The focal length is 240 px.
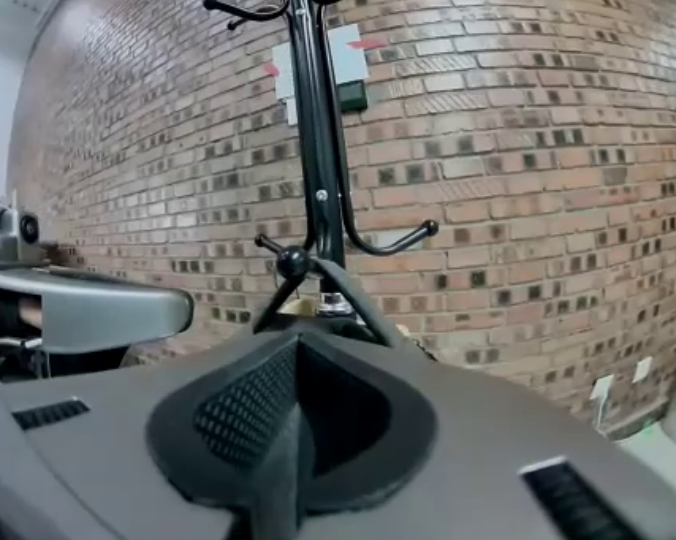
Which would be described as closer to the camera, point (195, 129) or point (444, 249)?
point (444, 249)

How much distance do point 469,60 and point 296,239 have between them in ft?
2.380

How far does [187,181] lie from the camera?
732mm

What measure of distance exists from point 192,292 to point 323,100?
86.7 cm

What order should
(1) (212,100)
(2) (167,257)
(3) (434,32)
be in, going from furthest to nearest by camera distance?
(2) (167,257), (1) (212,100), (3) (434,32)

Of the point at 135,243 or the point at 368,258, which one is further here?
the point at 135,243

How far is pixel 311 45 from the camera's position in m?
0.203

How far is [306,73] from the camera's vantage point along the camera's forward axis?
21.2cm

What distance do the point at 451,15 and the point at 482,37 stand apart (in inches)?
4.52

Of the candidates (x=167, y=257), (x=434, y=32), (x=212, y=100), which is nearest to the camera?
(x=434, y=32)

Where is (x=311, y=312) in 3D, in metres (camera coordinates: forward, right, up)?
(0.316, -0.034, -0.056)

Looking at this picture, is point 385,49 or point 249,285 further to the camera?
point 249,285

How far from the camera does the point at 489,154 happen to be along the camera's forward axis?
0.536m

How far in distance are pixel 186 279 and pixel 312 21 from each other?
920 millimetres

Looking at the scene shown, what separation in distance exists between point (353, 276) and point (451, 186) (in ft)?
1.177

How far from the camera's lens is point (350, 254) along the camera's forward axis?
0.670 metres

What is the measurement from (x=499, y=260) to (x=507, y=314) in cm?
15.6

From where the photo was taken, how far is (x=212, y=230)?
29.55 inches

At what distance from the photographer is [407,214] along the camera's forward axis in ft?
2.019

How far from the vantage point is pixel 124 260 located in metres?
0.917

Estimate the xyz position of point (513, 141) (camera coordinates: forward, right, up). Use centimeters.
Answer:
(51.3, 48.2, 31.2)

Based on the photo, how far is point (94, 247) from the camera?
980 millimetres

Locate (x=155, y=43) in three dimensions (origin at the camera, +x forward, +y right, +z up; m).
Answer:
(0.616, -0.863, 1.050)
